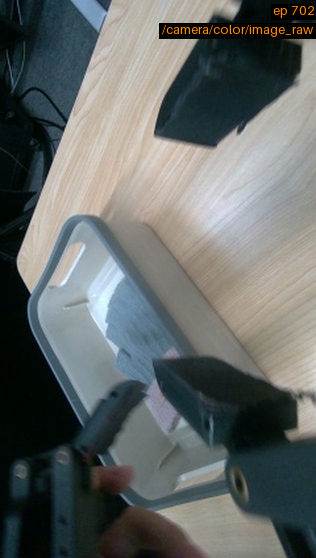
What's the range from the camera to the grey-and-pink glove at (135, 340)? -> Around 34.0 cm
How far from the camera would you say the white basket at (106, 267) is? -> Around 38.1 cm
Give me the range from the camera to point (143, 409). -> Around 37.1 cm
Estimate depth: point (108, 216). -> Around 36.9 cm
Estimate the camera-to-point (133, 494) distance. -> Around 30.4 cm
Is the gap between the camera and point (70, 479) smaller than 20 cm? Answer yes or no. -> Yes
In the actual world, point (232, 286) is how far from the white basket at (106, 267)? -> Around 17.6 cm
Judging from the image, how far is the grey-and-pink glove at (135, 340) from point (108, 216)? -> Around 16.0 cm
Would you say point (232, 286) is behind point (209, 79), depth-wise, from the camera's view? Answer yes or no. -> Yes
